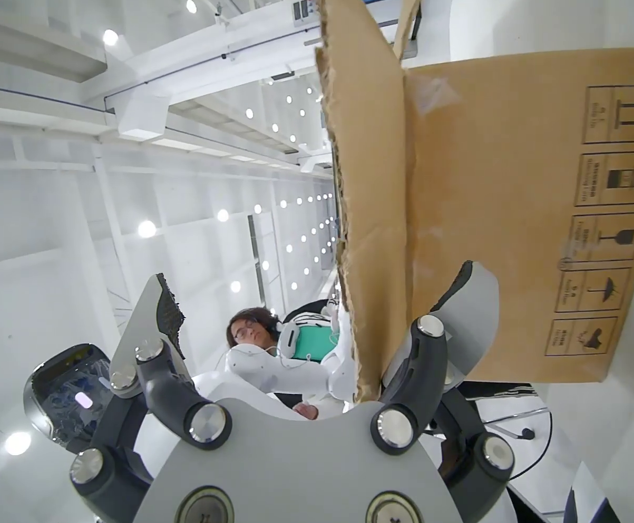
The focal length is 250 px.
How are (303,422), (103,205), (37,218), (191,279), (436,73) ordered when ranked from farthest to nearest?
(191,279), (103,205), (37,218), (436,73), (303,422)

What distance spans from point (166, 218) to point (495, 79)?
13.704 feet

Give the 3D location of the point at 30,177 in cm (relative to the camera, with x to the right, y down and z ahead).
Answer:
(-287.8, -83.5, 225.3)

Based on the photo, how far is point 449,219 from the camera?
169 millimetres

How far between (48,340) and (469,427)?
363.2 cm

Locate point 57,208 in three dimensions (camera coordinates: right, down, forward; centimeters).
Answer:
(-275.4, -55.6, 245.5)

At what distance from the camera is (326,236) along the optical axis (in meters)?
6.613

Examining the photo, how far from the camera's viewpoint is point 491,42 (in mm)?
334

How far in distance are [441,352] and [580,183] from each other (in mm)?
164

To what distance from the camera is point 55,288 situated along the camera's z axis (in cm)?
242.9

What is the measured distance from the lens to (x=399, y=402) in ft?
0.212

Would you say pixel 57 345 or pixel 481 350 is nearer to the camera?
pixel 481 350

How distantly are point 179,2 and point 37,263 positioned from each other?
4028 mm

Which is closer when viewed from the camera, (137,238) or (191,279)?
(137,238)

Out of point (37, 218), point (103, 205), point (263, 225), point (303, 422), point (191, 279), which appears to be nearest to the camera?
point (303, 422)

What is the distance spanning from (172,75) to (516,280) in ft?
14.454

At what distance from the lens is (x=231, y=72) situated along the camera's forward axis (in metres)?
3.128

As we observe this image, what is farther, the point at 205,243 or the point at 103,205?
the point at 205,243

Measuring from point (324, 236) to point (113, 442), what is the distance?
6.612m

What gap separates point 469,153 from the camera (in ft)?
0.505

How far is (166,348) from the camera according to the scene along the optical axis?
8.0cm

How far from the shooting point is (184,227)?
375.2 centimetres

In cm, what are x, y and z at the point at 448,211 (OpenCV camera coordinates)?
(8.7, -3.3, 16.8)
